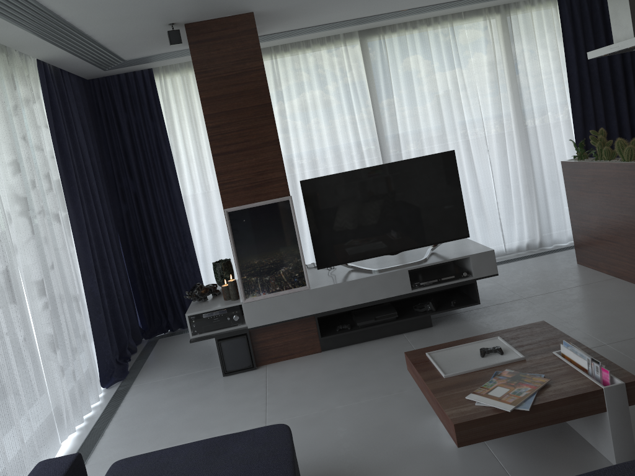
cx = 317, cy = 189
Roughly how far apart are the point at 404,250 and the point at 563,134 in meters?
2.63

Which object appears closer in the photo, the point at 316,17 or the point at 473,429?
the point at 473,429

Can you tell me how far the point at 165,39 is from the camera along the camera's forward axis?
423cm

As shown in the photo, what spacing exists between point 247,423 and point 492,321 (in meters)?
1.94

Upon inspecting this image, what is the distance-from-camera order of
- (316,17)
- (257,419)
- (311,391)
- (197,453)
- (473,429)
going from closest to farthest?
(473,429), (197,453), (257,419), (311,391), (316,17)

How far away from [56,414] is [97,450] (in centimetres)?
36

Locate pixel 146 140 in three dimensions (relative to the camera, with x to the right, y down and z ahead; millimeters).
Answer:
(-1640, -468, 5257)

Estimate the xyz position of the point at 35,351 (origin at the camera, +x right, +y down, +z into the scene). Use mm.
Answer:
(-1675, 961, 3248)

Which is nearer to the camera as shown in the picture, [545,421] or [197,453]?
[545,421]

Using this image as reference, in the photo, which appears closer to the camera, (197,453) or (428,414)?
(197,453)

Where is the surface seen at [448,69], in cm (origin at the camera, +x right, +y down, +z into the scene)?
(133, -122, 559)

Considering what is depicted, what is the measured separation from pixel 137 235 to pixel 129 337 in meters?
0.98

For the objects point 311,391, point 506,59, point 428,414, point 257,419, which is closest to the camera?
point 428,414

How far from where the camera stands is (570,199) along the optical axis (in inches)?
195

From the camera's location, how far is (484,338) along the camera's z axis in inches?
116

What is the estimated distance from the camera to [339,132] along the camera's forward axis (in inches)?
219

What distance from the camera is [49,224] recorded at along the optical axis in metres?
3.85

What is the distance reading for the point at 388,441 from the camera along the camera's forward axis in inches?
109

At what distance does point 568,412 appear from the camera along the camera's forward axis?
2220 mm

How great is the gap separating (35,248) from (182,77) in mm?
2455

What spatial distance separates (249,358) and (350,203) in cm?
138

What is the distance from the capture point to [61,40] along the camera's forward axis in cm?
370

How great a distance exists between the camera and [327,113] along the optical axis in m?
5.47
